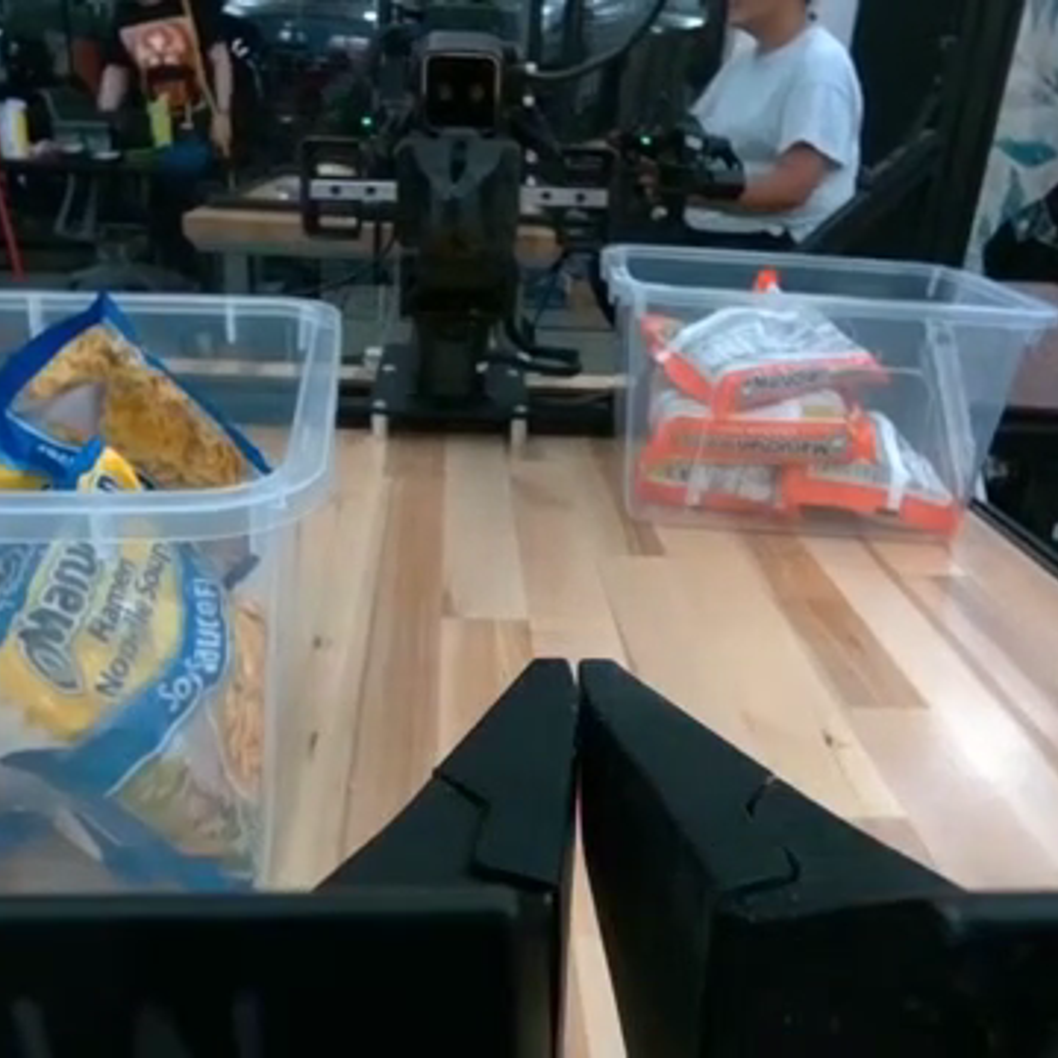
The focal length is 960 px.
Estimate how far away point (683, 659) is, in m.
0.48
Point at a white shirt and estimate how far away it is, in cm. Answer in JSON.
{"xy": [780, 101], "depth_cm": 216.8}
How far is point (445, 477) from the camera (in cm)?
69.5
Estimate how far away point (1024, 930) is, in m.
0.04
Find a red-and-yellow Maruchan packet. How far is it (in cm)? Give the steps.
Pixel: (812, 427)
Edges: (651, 426), (871, 430)
Size in the image = √((871 − 651)² + (430 − 426)²) = 220 px
Real size ≈ 13.8 cm
Depth = focal length × real size / size in the image = 960 × 13.8 / 220 = 60.2 cm
